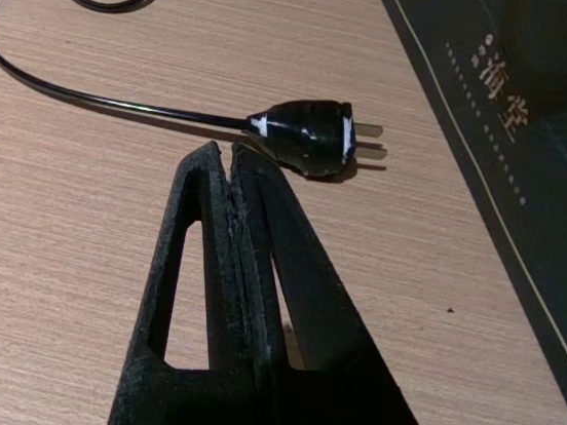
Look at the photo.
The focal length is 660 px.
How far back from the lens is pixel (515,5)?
11 in
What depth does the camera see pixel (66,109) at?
11 in
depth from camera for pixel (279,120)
11 in
